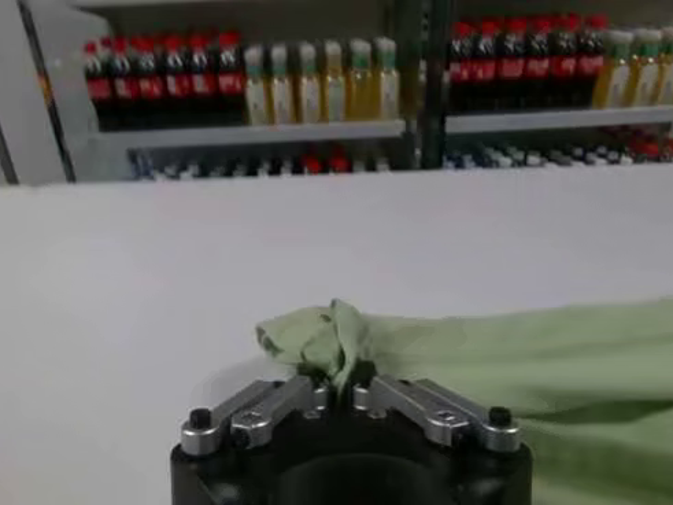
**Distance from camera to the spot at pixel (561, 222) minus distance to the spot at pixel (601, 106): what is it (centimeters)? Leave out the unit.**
-85.3

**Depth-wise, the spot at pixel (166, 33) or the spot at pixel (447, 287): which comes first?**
spot at pixel (447, 287)

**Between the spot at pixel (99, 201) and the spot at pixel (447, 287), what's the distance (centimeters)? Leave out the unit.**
41.8

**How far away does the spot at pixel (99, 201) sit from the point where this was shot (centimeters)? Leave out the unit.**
52.5

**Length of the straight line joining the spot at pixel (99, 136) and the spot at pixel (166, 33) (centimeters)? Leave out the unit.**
42.5

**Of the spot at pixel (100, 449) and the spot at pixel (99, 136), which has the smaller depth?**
spot at pixel (100, 449)

